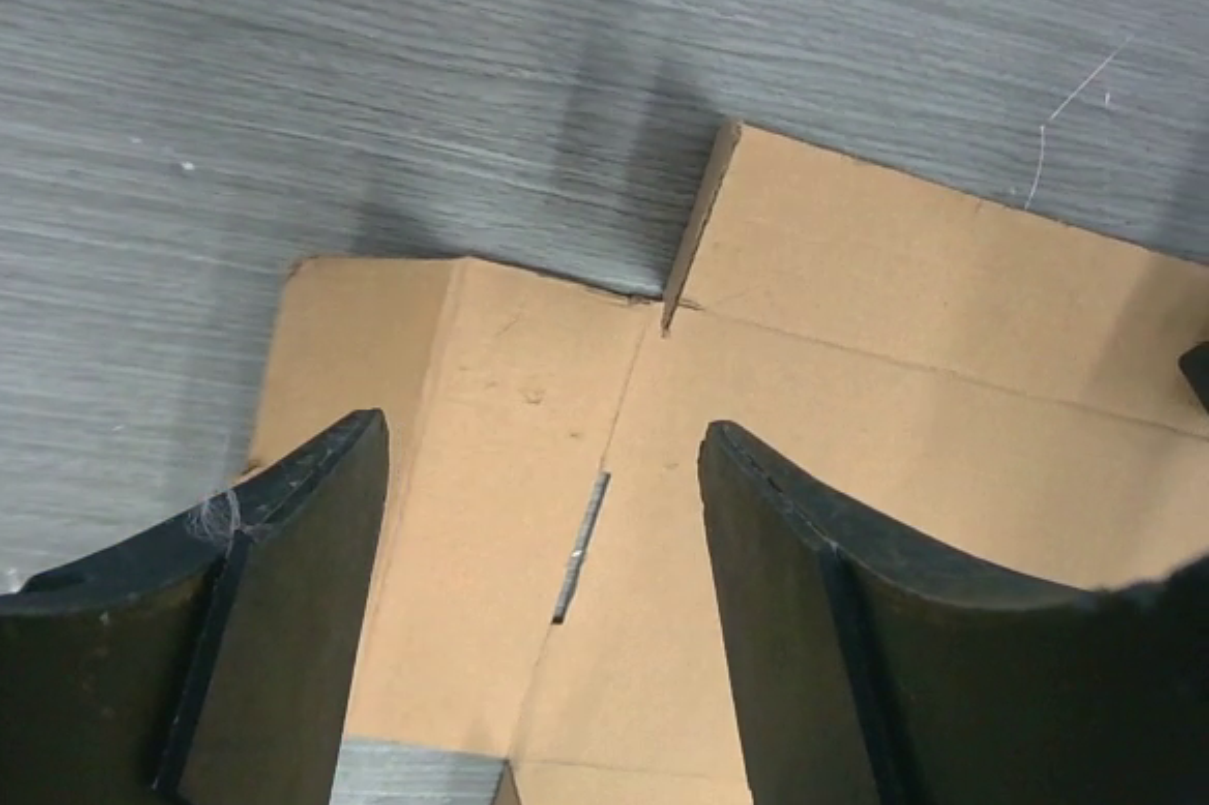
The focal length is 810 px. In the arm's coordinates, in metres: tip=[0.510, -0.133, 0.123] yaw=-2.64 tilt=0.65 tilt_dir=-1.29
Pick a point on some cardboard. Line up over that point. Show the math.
Cardboard: pixel (957, 356)
Where the gripper would land: (483, 300)
Gap right in the image ≈ 0.164 m
Gap up in the image ≈ -0.024 m
Image right, in the arm's axes = (cos(yaw), sin(yaw)) = (cos(-2.64), sin(-2.64)) = (-0.877, -0.481)
Image up, in the arm's axes = (-sin(yaw), cos(yaw)) = (0.481, -0.877)
Move = gap right × image right + gap up × image up = 0.164 × (-0.877, -0.481) + (-0.024) × (0.481, -0.877) = (-0.155, -0.058) m
Target = tip + move = (0.510, -0.133) + (-0.155, -0.058) = (0.355, -0.191) m
Distance to move = √((-0.155)² + (-0.058)²) = 0.165 m
Lined up to begin with (within 0.02 m)? 0.165 ≥ 0.02, so no
